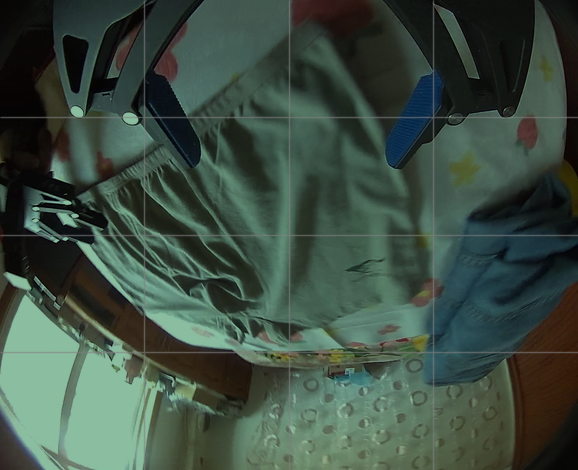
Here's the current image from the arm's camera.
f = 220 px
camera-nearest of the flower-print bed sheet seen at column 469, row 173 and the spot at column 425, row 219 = The flower-print bed sheet seen at column 469, row 173
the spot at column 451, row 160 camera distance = 12.2 centimeters
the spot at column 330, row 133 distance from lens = 11.9 centimeters
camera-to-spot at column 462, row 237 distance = 15.6 centimeters
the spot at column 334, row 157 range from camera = 13.0 centimeters
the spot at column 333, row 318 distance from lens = 25.7 centimeters
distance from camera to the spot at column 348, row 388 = 144.4 centimeters
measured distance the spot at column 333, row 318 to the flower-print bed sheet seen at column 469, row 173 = 21.8 centimeters
